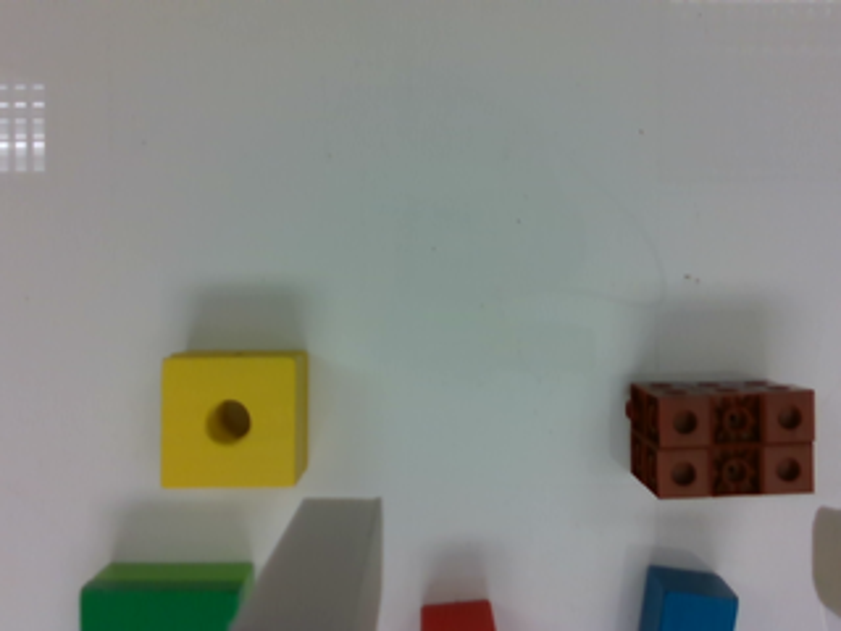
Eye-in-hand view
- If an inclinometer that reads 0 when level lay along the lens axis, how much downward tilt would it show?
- ~88°.
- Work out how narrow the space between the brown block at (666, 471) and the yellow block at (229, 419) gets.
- ~5.0 in.
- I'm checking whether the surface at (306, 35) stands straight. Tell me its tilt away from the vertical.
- ~90°.
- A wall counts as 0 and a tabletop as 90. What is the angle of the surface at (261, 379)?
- ~89°.
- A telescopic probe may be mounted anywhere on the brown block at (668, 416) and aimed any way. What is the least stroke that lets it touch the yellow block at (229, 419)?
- ~5.0 in.
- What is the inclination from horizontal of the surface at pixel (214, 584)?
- ~89°.
